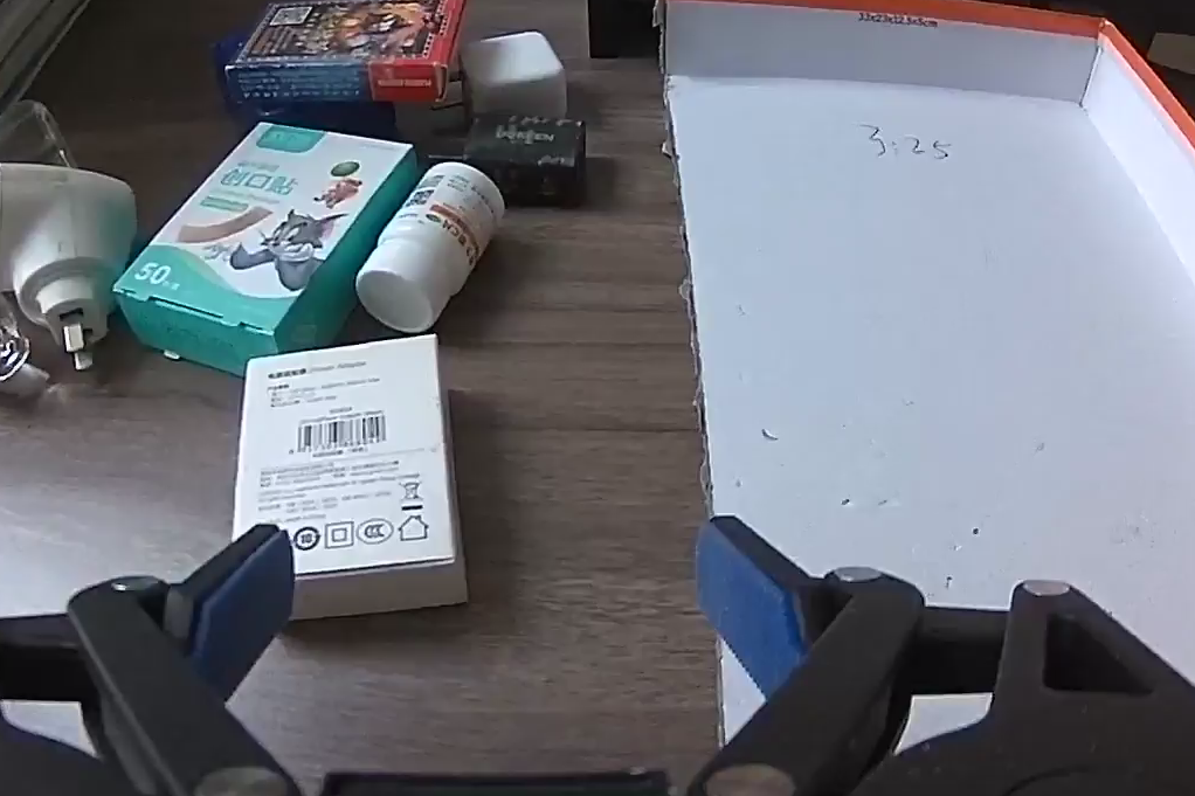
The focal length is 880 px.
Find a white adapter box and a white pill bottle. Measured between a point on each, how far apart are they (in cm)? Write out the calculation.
White adapter box: at (344, 455), depth ≈ 22.8 cm
White pill bottle: at (428, 249), depth ≈ 27.6 cm
Offset in the image plane ≈ 6.2 cm
Depth offset = 27.6 − 22.8 = 4.8 cm
Straight-line distance = √(offset in the image plane² + depth offset²) = √(6.2² + 4.8²) = 7.8 cm
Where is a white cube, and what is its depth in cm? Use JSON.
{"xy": [512, 75], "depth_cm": 34.9}
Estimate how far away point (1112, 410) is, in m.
0.24
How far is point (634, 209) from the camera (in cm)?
32.5
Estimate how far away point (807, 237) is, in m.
0.31
